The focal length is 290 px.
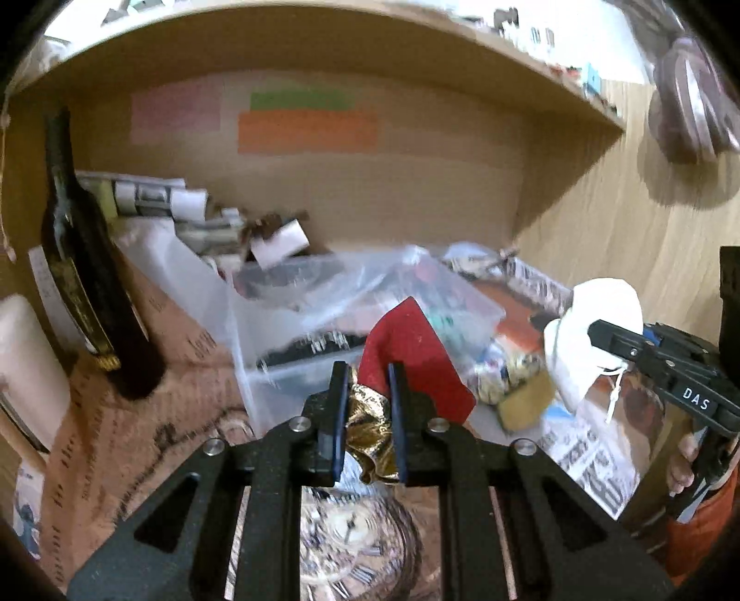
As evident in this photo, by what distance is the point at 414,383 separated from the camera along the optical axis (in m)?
0.133

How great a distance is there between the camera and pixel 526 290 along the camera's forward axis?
489mm

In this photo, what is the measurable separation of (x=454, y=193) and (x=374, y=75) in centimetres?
25.0

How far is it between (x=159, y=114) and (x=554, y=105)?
571 mm

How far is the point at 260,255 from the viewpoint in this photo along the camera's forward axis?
13.64 inches

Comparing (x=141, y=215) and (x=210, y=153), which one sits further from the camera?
(x=210, y=153)

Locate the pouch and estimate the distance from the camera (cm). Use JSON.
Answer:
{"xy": [578, 361], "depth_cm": 13.5}

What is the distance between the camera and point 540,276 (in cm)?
48.6

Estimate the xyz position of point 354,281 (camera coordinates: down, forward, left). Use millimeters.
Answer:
(-26, 410, 22)

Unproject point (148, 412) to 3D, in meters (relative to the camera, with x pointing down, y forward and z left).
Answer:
(0.110, 0.197, 0.216)

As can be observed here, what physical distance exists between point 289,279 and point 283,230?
64 mm

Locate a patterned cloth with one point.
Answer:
(495,375)

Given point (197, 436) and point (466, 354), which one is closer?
point (197, 436)

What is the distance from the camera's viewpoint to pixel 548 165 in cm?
41.9

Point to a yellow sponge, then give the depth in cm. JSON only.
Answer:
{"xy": [527, 402], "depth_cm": 21.6}

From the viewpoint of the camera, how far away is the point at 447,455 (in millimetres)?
64

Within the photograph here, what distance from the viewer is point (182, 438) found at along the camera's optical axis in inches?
7.25

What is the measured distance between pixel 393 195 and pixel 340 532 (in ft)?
1.467

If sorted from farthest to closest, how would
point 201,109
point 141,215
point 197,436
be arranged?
point 201,109
point 141,215
point 197,436

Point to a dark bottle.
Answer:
(88,287)

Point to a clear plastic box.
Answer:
(287, 342)

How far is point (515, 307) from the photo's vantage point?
429 millimetres
